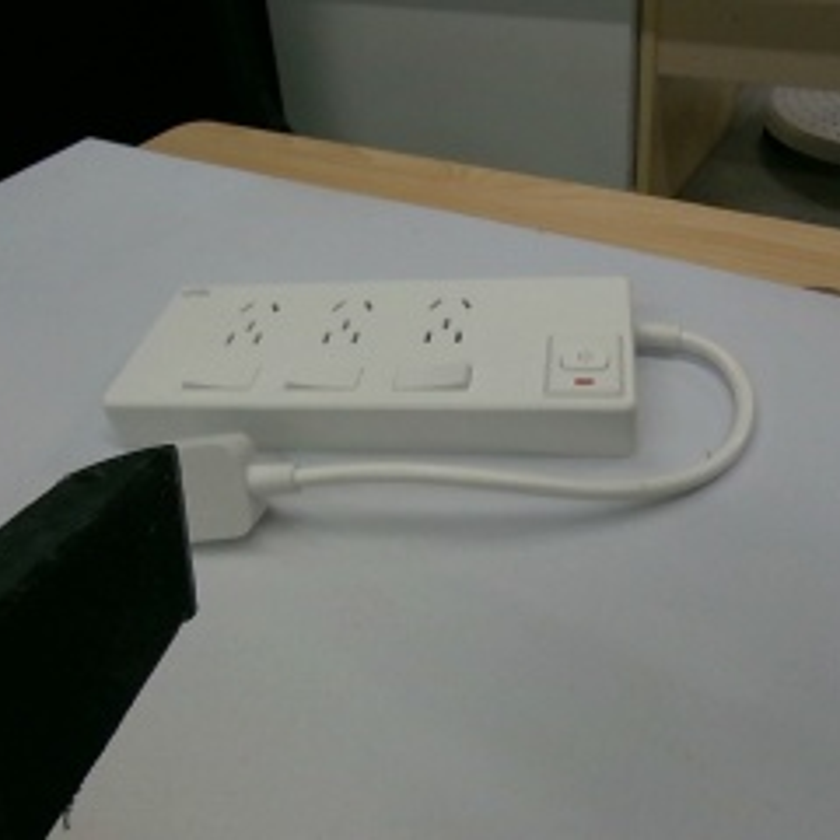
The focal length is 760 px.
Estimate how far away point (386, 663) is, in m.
0.233
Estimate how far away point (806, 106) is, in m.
1.725
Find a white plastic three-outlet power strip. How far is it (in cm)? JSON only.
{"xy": [418, 365], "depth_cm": 30.1}
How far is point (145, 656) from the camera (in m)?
0.082
